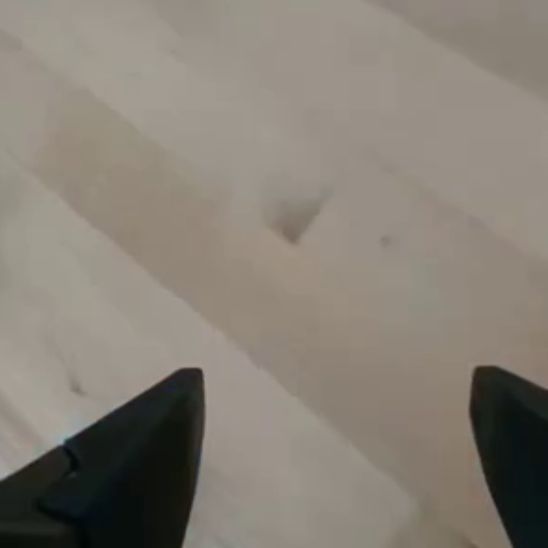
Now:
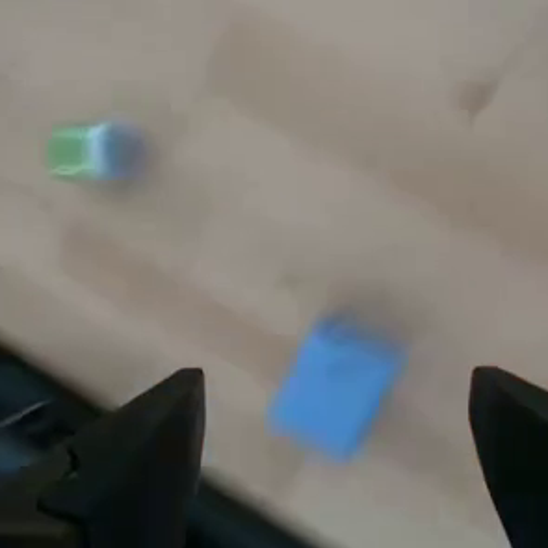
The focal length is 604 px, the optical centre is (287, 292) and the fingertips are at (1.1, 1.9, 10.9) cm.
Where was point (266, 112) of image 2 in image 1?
[86, 201]
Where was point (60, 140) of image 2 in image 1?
out of view
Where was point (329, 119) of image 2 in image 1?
[146, 219]
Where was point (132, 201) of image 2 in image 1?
out of view
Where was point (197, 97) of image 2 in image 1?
[24, 174]
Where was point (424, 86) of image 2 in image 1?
[248, 200]
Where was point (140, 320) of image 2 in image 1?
out of view
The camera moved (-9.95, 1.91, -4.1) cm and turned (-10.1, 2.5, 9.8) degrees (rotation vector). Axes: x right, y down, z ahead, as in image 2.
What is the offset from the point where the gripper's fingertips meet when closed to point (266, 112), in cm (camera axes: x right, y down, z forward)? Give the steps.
Same point in image 1: (86, 201)
Lens distortion: small
Without the rotation = (86, 201) rotated by (10.1, -2.5, -9.8) degrees = (25, 127)
Disparity in x = 25 - 266 = -241 px
Pixels from centre = 25 - 287 = -262 px
Depth = (focal length * move right - pixels from centre * move ahead) / disparity = (604 * (-9.95) - (-262) * (-4.1)) / (-241) = (-6009.8 - 1074.2) / (-241) = -7084 / (-241) = 29.4 cm
Right of the camera = (x - centre x) * depth / focal length = (266 - 287) * 29.4 / 604 = -1.0 cm
Down from the camera = (y - centre y) * depth / focal length = (112 - 292) * 29.4 / 604 = -8.8 cm
Offset = (right, down, depth) - fingertips = (-1.0, -8.8, 29.4) - (1.1, 1.9, 10.9) = (-2.1, -10.7, 18.5) cm
Between the fingers? no
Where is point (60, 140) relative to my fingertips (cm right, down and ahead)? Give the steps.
Same point in image 1: out of view, so can't triangulate
Depth ≈ 30.0 cm
Right of the camera = (x - centre x) * depth / focal length = (60 - 287) * 30.0 / 604 = -11.3 cm
Down from the camera = (y - centre y) * depth / focal length = (140 - 292) * 30.0 / 604 = -7.5 cm
Offset = (right, down, depth) - fingertips = (-11.3, -7.5, 30.0) - (1.1, 1.9, 10.9) = (-12.4, -9.4, 19.1) cm
Between the fingers? no
